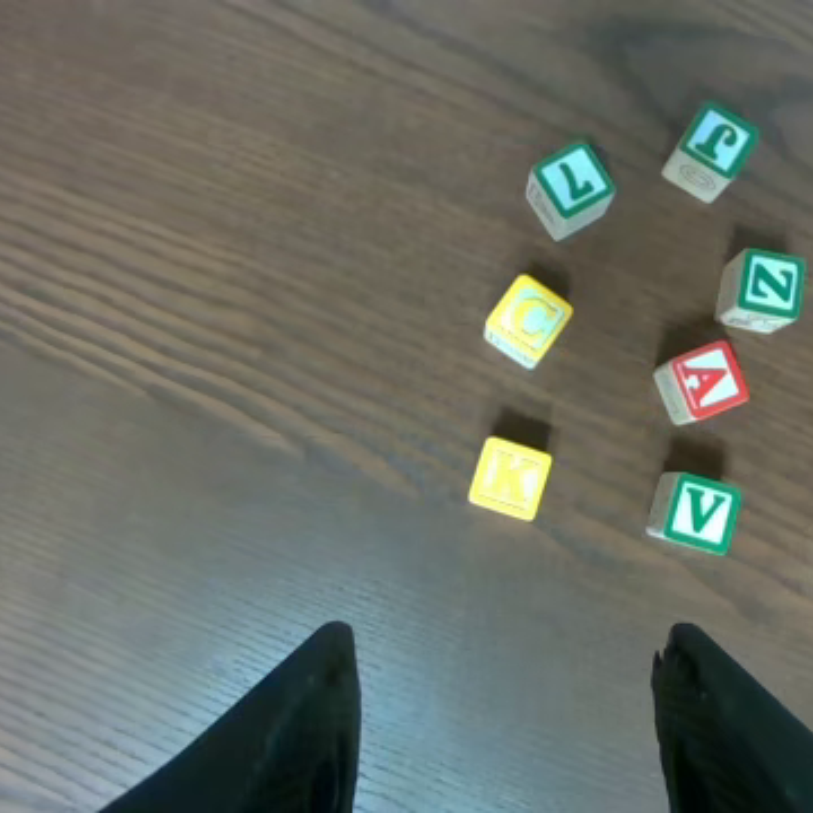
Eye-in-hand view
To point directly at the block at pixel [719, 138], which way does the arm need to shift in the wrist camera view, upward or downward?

up

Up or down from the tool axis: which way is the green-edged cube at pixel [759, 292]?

down

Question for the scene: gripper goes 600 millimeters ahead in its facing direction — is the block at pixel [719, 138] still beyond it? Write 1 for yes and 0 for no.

0

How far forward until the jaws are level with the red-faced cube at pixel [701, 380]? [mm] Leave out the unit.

232

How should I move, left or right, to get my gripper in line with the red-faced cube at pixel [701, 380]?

right

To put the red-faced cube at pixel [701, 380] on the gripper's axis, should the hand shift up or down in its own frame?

down

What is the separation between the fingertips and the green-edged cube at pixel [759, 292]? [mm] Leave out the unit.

283

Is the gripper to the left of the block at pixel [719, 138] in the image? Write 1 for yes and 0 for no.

1

